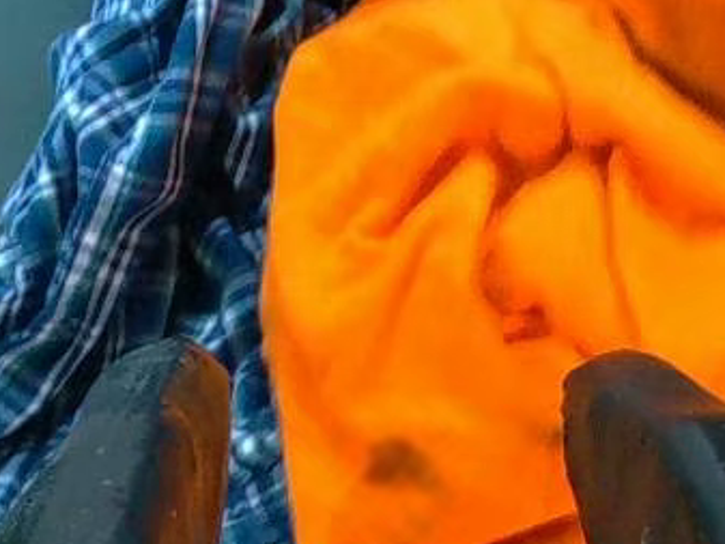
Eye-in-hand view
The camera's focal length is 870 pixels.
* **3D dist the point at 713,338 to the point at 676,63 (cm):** 7
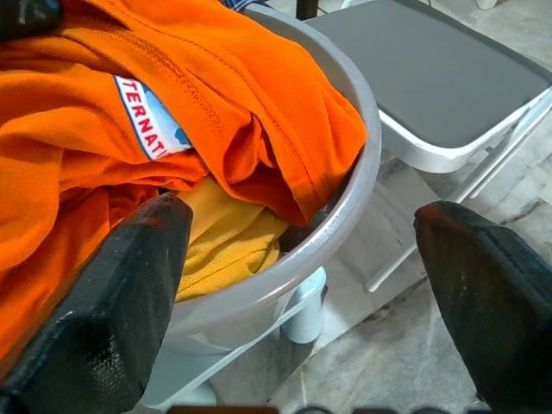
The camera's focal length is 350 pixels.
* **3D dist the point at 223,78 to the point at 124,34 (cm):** 5
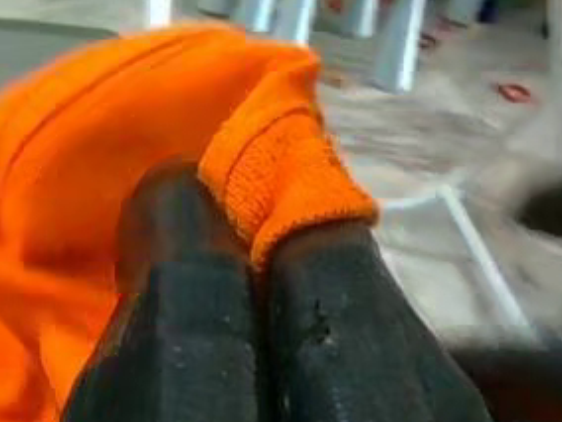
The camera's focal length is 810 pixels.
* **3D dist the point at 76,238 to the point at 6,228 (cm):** 1
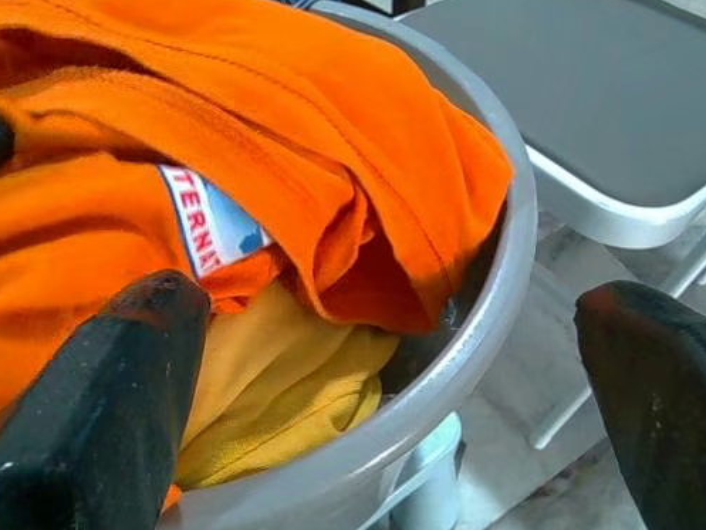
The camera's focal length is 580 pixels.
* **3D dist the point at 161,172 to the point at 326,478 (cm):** 11
